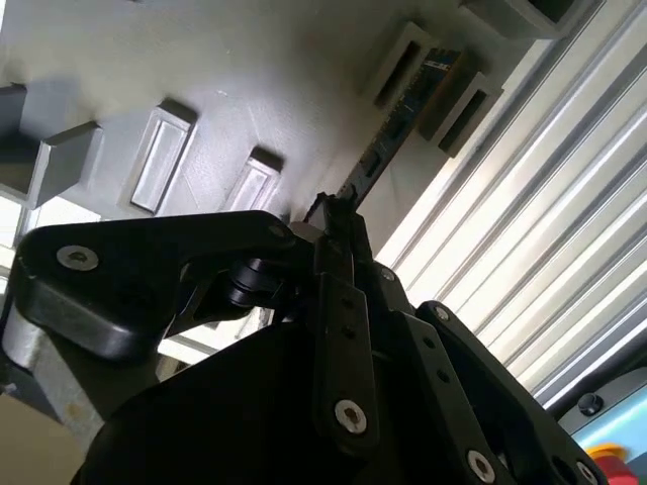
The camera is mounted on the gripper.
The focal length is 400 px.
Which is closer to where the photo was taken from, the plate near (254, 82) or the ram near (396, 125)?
The ram
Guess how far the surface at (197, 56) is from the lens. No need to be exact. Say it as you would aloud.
Eighteen centimetres
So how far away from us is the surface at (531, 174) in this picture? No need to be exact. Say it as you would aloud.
Twenty-two centimetres
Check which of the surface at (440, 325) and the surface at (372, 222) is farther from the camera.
The surface at (372, 222)
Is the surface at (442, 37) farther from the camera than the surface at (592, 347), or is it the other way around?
The surface at (592, 347)
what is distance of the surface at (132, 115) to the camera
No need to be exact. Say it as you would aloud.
Nineteen centimetres
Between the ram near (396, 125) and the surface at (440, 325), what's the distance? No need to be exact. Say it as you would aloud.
Eight centimetres
